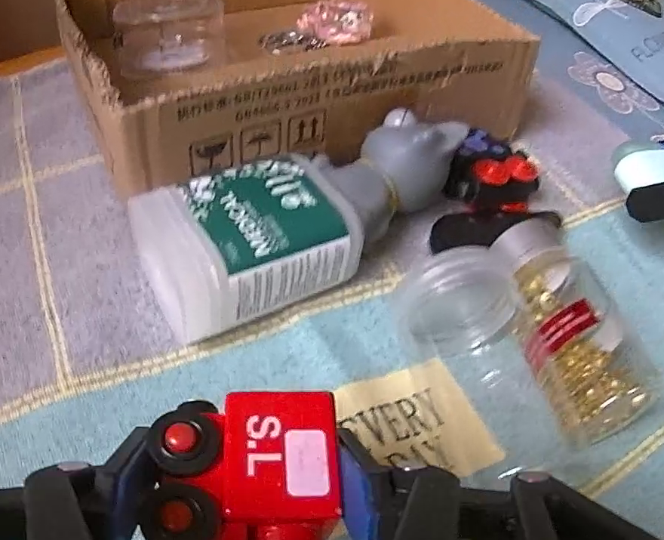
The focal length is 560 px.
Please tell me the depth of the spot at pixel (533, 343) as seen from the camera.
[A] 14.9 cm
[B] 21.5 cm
B
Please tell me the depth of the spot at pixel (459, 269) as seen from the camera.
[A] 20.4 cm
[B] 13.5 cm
A
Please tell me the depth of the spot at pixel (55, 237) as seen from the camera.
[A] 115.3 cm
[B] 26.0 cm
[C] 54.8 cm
B
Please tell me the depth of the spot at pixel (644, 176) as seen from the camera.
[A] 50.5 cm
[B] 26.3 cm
B
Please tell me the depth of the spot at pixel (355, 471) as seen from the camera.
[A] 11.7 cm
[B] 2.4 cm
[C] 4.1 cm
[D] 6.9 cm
A
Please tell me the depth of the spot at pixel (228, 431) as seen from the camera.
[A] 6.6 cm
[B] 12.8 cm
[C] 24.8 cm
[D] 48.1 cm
B
